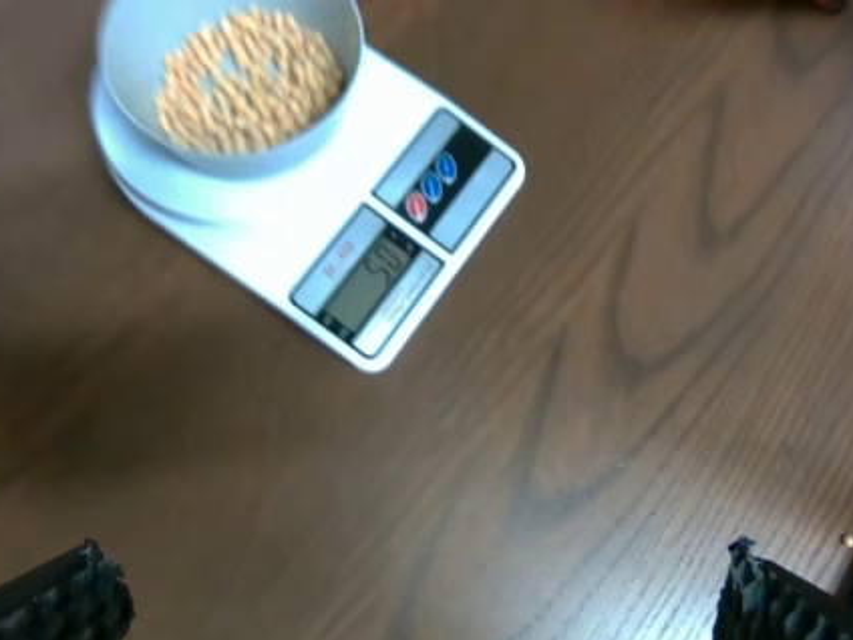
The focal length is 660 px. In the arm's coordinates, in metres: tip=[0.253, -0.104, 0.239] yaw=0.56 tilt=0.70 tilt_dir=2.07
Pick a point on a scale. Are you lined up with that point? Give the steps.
Scale: pixel (349, 234)
Going straight down, the gripper lands at: (399, 546)
Offset right in the image ≈ -0.029 m
Offset up in the image ≈ 0.160 m
Image right, in the arm's axes = (cos(yaw), sin(yaw)) = (cos(0.56), sin(0.56)) = (0.847, 0.531)
Image up, in the arm's axes = (-sin(yaw), cos(yaw)) = (-0.531, 0.847)
Move = offset right · image right + offset up · image up = -0.029 · (0.847, 0.531) + 0.160 · (-0.531, 0.847) = (-0.110, 0.120) m
Goal = tip + move = (0.253, -0.104) + (-0.110, 0.120) = (0.143, 0.016) m
Distance to move = √((-0.110)² + 0.120²) = 0.163 m
Lined up (within 0.02 m)? 0.163 ≥ 0.02, so no
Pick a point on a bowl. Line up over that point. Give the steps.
Bowl: pixel (129, 29)
Going straight down, the gripper lands at: (399, 546)
Offset right in the image ≈ -0.131 m
Offset up in the image ≈ 0.235 m
Image right, in the arm's axes = (cos(yaw), sin(yaw)) = (cos(0.56), sin(0.56)) = (0.847, 0.531)
Image up, in the arm's axes = (-sin(yaw), cos(yaw)) = (-0.531, 0.847)
Move = offset right · image right + offset up · image up = -0.131 · (0.847, 0.531) + 0.235 · (-0.531, 0.847) = (-0.236, 0.129) m
Goal = tip + move = (0.253, -0.104) + (-0.236, 0.129) = (0.017, 0.025) m
Distance to move = √((-0.236)² + 0.129²) = 0.269 m
Lined up before moving (within 0.02 m)? 0.269 ≥ 0.02, so no
